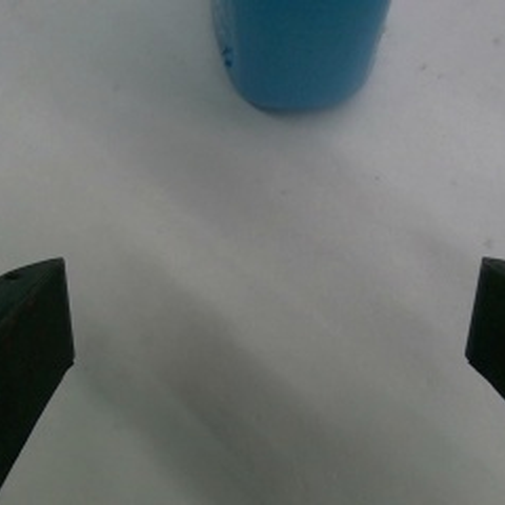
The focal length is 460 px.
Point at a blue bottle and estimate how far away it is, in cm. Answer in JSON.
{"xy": [299, 45], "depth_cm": 10.6}
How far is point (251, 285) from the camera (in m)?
0.131
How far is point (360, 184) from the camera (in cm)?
13.4
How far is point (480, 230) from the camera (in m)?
0.128
